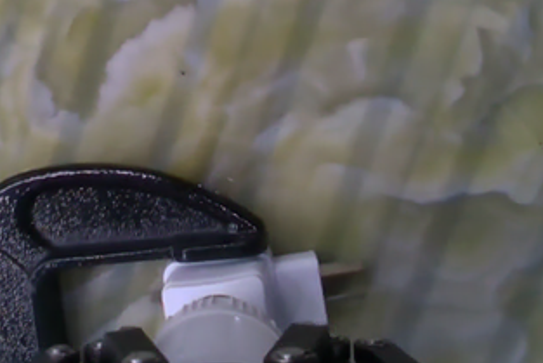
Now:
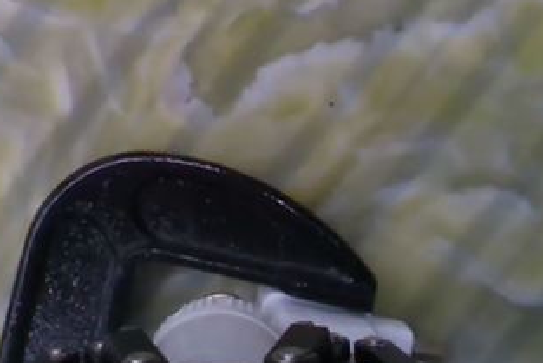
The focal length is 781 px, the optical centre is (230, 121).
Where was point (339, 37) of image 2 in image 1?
[167, 9]
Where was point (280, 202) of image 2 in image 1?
[160, 179]
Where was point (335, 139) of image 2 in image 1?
[198, 105]
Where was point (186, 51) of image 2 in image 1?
[37, 70]
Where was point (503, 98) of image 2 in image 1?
[342, 11]
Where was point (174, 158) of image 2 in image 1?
[52, 171]
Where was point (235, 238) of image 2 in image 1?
[126, 227]
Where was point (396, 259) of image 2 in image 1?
[294, 198]
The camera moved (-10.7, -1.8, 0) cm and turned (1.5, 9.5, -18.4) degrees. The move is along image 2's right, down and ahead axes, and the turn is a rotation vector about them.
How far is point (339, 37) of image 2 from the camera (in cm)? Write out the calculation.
Same point in image 1: (167, 9)
Lens distortion: small
With the camera's turn undone = (167, 9) rotated by (-1.5, -9.5, 18.4) degrees = (73, -8)
Disparity in x = 73 - 339 = -266 px
Pixels from centre = 73 - 230 = -157 px
Depth = (focal length × move right - pixels from centre × move ahead) / disparity = (781 × (-10.7) - (-157) × 0) / (-266) = (-8356.7 - 0) / (-266) = -8356.7 / (-266) = 31.4 cm
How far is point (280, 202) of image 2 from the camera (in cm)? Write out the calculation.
Same point in image 1: (160, 179)
Lens distortion: small
With the camera's turn undone = (160, 179) rotated by (-1.5, -9.5, 18.4) degrees = (9, 154)
Disparity in x = 9 - 280 = -271 px
Pixels from centre = 9 - 230 = -221 px
Depth = (focal length × move right - pixels from centre × move ahead) / disparity = (781 × (-10.7) - (-221) × 0) / (-271) = (-8356.7 - 0) / (-271) = -8356.7 / (-271) = 30.8 cm
